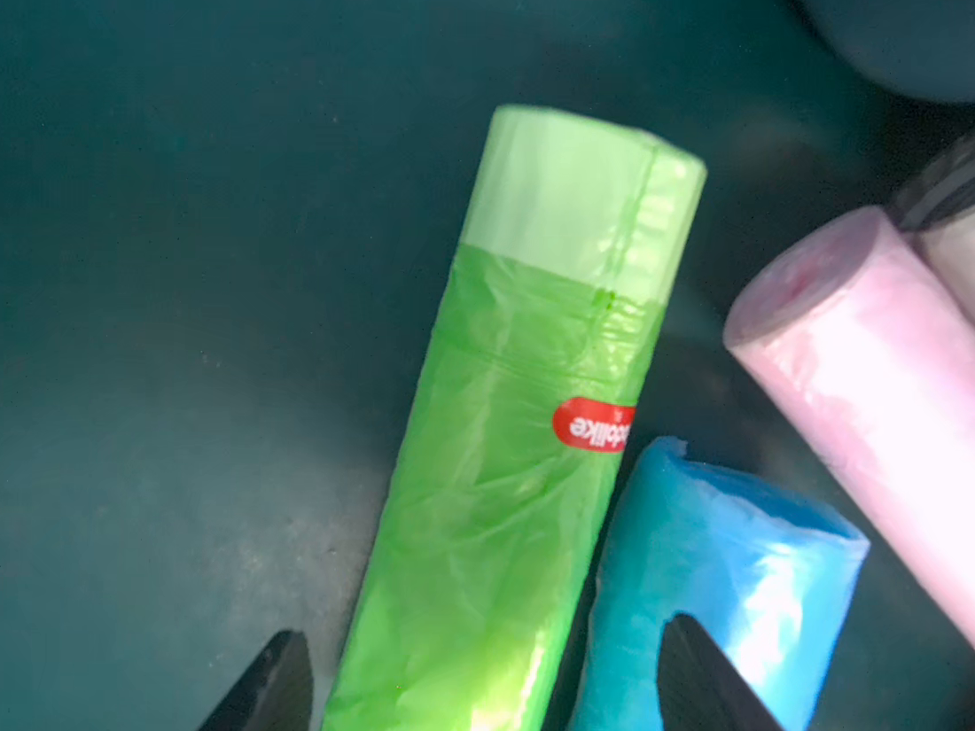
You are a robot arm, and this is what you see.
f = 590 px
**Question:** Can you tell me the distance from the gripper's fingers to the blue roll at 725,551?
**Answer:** 5.5 cm

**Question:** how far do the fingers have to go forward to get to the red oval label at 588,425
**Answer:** 2.2 cm

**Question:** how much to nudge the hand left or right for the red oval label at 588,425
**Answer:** 2.0 cm to the right

